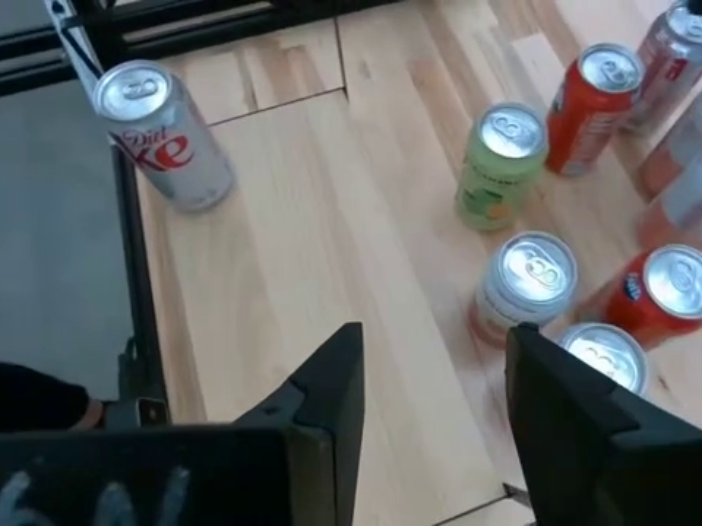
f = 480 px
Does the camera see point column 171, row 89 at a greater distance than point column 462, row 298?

no

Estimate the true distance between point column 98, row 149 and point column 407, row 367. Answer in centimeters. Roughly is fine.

around 161cm

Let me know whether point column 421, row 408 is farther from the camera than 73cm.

no

